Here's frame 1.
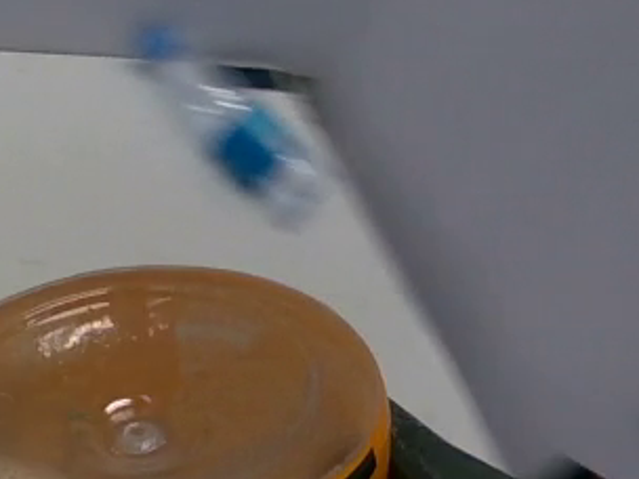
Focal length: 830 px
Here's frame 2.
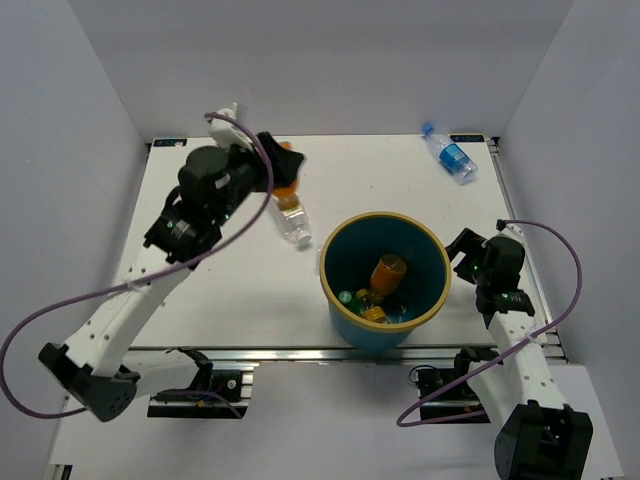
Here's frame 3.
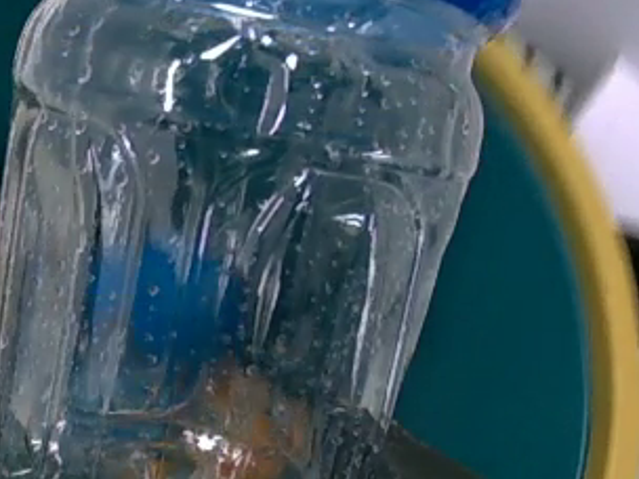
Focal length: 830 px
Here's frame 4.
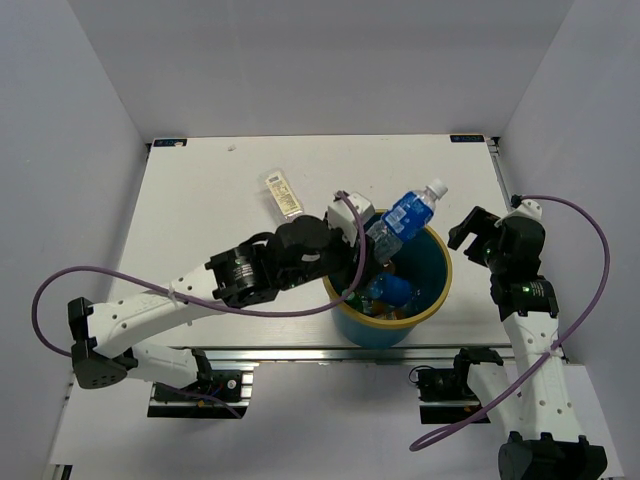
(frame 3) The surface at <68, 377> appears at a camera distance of 4 inches.
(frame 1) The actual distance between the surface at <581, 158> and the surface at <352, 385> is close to 29 inches.
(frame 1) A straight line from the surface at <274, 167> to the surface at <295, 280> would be 4 inches long.
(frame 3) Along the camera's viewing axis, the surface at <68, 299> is 4 inches out.
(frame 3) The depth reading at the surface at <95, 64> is 4 inches.
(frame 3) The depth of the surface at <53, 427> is 4 inches.
